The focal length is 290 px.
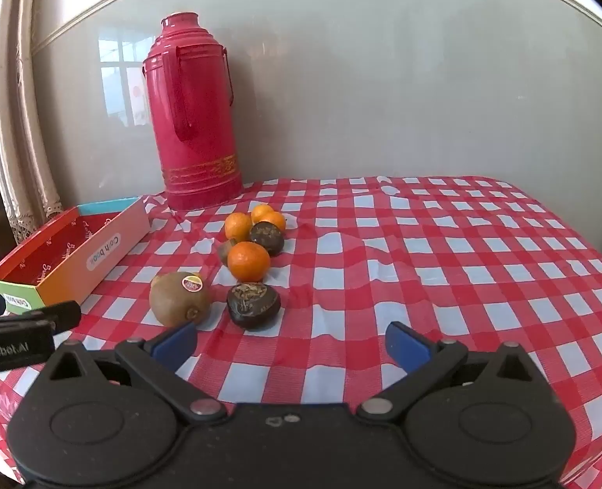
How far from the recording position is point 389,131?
1.715 feet

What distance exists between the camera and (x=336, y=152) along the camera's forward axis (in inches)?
21.83

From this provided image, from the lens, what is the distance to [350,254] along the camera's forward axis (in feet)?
1.01

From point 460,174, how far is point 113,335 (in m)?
0.65

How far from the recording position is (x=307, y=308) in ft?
0.80

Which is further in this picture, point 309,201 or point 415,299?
point 309,201

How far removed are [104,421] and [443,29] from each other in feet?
2.19

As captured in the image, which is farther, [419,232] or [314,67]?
[314,67]

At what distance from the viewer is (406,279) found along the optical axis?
25.6cm

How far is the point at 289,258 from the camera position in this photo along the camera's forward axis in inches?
12.38

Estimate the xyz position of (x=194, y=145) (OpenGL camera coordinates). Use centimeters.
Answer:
(-17.0, 16.0, -42.7)

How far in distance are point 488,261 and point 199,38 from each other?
51.2 cm

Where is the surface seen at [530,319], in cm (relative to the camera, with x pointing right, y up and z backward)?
(20.5, -6.4, -19.2)

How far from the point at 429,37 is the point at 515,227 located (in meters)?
0.39

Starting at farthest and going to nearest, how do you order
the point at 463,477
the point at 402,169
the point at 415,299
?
1. the point at 402,169
2. the point at 415,299
3. the point at 463,477

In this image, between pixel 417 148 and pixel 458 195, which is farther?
pixel 417 148

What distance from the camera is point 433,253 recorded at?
30.1 cm

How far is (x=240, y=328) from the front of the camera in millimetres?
228

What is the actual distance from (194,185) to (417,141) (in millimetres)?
430

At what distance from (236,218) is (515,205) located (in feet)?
1.48

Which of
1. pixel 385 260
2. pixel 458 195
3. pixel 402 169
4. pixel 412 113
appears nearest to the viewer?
pixel 385 260

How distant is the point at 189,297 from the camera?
0.709 ft

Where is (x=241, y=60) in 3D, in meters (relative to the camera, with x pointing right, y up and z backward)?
(-0.113, 0.362, -0.479)
